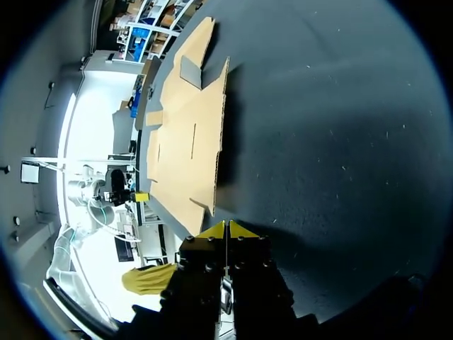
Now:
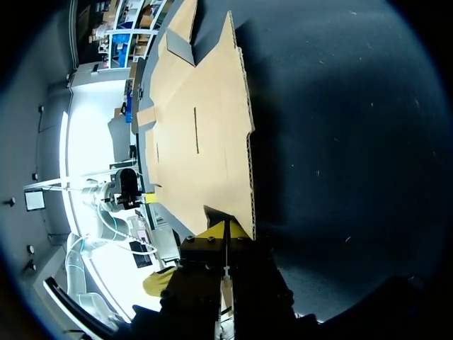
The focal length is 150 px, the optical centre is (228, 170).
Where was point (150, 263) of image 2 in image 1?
[132, 258]
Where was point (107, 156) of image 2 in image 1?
[107, 147]
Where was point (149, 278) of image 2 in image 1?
[129, 273]
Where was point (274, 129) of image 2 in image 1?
[241, 149]
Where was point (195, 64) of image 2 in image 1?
[201, 88]
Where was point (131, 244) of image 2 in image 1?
[116, 237]
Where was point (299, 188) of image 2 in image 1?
[250, 187]
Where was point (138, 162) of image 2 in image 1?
[136, 158]
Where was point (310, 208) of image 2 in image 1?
[255, 202]
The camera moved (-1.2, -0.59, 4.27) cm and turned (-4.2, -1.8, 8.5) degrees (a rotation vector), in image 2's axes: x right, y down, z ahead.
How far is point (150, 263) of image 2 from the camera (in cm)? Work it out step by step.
Match in image 1: (132, 258)
Lens distortion: too large to triangulate
Estimated depth ≈ 238.6 cm
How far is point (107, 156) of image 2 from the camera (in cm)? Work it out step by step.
Match in image 1: (107, 147)
Lens distortion: too large to triangulate
Estimated depth ≈ 241.8 cm
